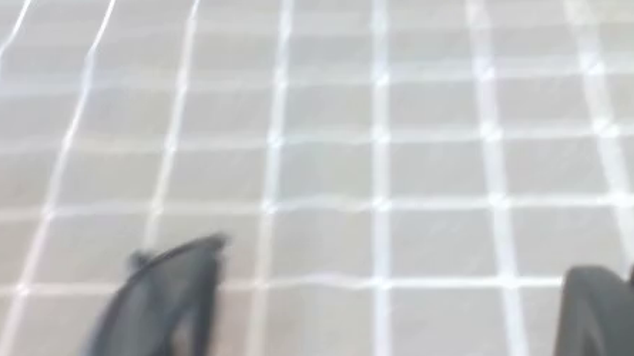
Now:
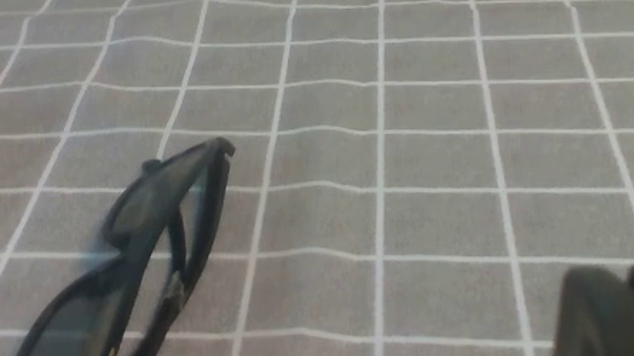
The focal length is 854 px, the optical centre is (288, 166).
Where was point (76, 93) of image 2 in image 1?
[54, 156]
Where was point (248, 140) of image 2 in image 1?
[240, 221]
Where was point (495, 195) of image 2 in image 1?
[500, 289]
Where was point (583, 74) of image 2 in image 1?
[594, 124]
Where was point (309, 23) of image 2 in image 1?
[300, 55]
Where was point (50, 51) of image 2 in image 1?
[24, 98]
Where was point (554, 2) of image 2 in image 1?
[562, 23]
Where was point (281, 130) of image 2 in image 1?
[274, 204]
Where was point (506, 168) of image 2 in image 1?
[514, 253]
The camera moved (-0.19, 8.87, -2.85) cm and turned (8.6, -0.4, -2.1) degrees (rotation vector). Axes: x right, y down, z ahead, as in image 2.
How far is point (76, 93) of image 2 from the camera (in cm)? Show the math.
Match in image 1: (54, 156)
Lens distortion: small
With the camera's turn undone = (54, 156) rotated by (-8.6, 0.4, 2.1) degrees = (57, 276)
Shift in y = 276 − 93 = 183 px
Pixels from centre = 276 − 166 = 110 px
Depth = (focal length × move down − pixels from centre × move ahead) ÷ shift = (854 × 8.87 − 110 × (-2.85)) ÷ 183 = (7574.98 − (-313.5)) ÷ 183 = 7888.48 ÷ 183 = 43.1 cm
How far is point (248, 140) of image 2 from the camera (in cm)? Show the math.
Match in image 1: (240, 221)
Lens distortion: small
With the camera's turn undone = (240, 221) rotated by (-8.6, 0.4, 2.1) degrees = (241, 350)
Shift in y = 350 − 140 = 210 px
Pixels from centre = 350 − 166 = 184 px
Depth = (focal length × move down − pixels from centre × move ahead) ÷ shift = (854 × 8.87 − 184 × (-2.85)) ÷ 210 = (7574.98 − (-524.4)) ÷ 210 = 8099.38 ÷ 210 = 38.6 cm
